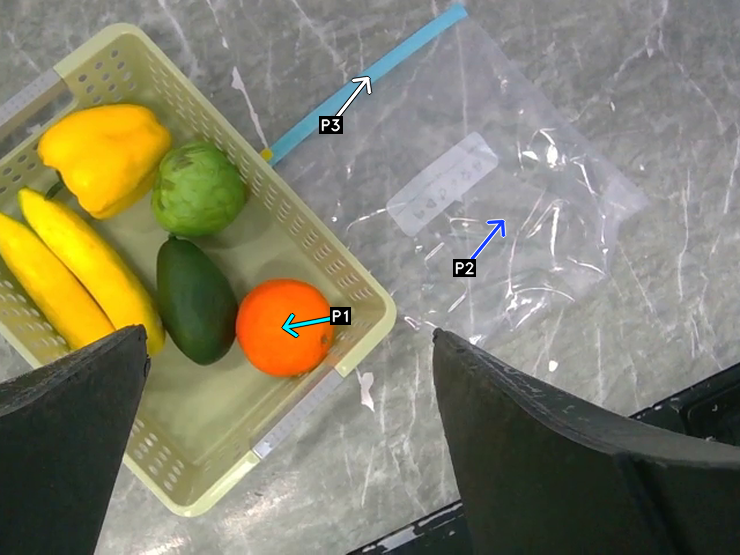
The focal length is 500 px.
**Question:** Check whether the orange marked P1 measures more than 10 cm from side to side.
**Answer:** no

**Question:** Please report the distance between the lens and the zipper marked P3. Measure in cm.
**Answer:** 46.0 cm

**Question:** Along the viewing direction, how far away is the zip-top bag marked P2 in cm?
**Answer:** 46.5 cm

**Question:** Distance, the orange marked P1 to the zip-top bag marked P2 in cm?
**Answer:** 24.1 cm

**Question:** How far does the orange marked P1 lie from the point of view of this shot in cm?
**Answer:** 36.0 cm

